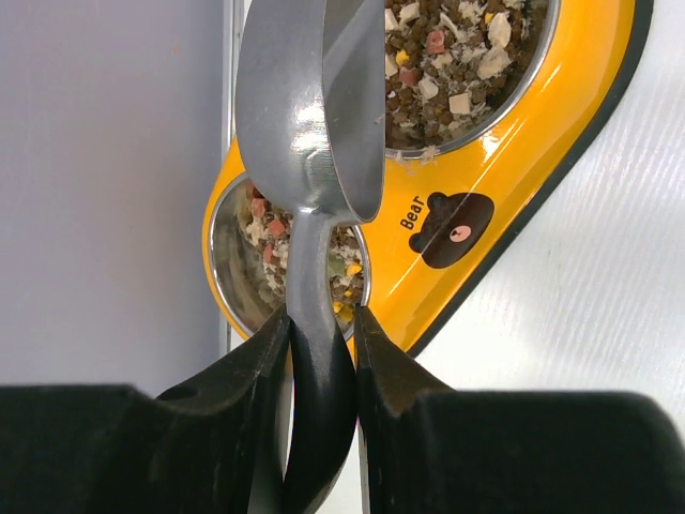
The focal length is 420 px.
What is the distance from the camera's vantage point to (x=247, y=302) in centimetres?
33.6

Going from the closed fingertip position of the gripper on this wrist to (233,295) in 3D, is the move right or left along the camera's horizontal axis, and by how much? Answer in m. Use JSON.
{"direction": "left", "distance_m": 0.082}

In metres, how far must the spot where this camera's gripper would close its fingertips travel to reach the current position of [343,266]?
0.150

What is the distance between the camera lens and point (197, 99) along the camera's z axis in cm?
36.4

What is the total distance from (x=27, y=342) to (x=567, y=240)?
36.4 cm

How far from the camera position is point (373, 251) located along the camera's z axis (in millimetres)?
257

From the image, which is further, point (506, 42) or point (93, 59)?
point (93, 59)

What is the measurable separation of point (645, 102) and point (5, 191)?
373 mm

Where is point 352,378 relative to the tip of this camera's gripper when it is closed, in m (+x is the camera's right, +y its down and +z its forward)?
(0.008, 0.014, -0.033)

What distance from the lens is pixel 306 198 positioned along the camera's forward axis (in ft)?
0.421

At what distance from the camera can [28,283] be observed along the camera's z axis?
0.927 ft

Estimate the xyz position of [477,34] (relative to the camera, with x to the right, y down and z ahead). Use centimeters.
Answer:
(6.9, -11.8, 21.6)

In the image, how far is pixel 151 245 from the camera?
1.181ft

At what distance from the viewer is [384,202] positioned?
0.808 ft

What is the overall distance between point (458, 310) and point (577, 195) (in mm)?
102

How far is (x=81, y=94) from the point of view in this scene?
284mm

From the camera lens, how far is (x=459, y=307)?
28.1 cm

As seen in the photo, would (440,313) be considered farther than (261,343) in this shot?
Yes

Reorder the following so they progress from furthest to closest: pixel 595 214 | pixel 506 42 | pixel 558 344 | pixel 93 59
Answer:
pixel 93 59 > pixel 558 344 > pixel 595 214 > pixel 506 42

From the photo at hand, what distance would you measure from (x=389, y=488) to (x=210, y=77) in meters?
0.386

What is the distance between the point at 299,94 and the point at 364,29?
0.075m

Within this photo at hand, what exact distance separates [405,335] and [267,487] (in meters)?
0.212

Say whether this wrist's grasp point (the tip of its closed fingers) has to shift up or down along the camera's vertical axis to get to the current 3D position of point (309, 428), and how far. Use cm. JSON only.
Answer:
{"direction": "down", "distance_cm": 2.4}

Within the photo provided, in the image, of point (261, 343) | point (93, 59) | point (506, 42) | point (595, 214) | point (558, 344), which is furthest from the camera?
point (93, 59)

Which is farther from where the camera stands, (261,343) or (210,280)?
(210,280)

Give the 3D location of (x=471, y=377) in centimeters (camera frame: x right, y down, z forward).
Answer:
(8.9, 8.1, 29.3)

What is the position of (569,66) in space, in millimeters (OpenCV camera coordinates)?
(107, -93, 197)
